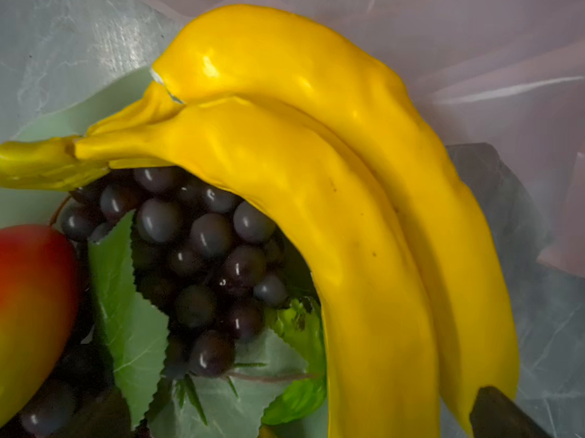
how far between the surface at (342, 283) and the surface at (149, 210)
Reply in plain English.
Answer: The distance from the surface at (342, 283) to the surface at (149, 210) is 84 mm.
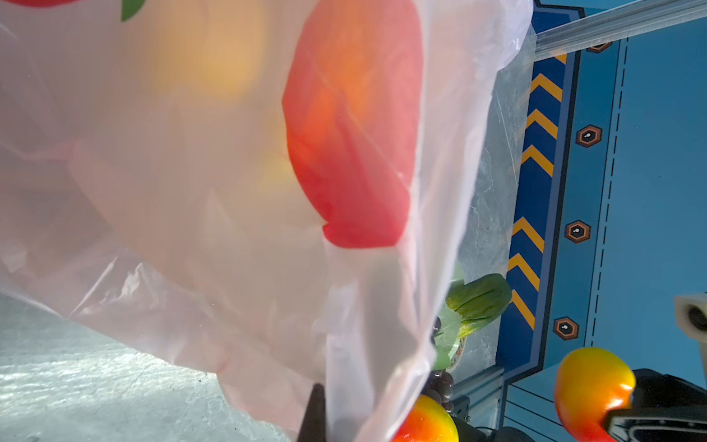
how far between the surface at (200, 440) and the surface at (232, 414)
Reply in plain English.
Answer: The distance from the surface at (200, 440) to the surface at (232, 414) is 27 mm.
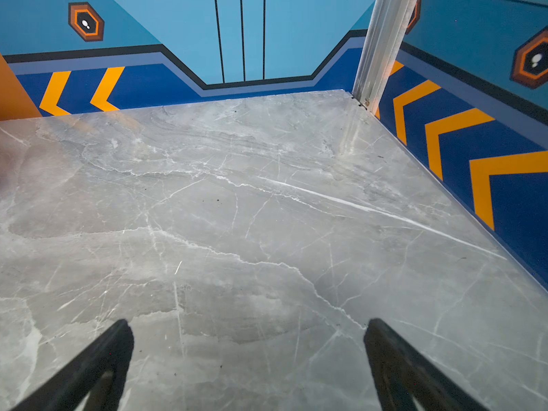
how far between the surface at (98, 28) and the surface at (195, 236)
Reply in plain English.
Answer: The distance from the surface at (98, 28) to the surface at (195, 236) is 341 mm.
